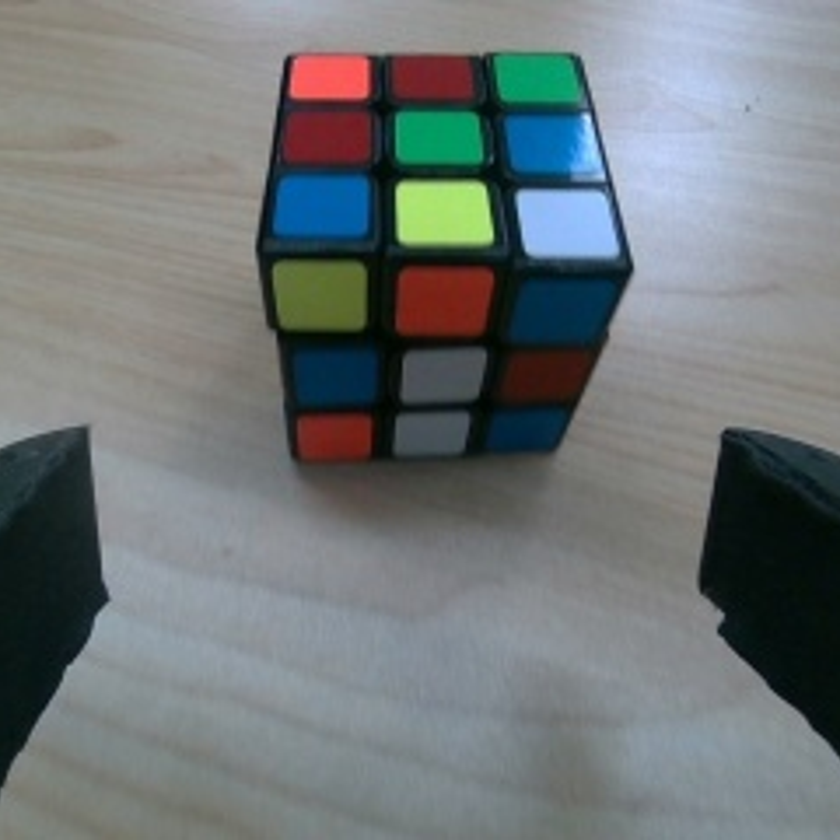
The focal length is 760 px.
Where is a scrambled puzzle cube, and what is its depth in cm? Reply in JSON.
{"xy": [446, 260], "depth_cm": 11.2}
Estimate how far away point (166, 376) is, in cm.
17.2
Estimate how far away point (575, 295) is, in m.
0.116
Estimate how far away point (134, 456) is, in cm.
16.0
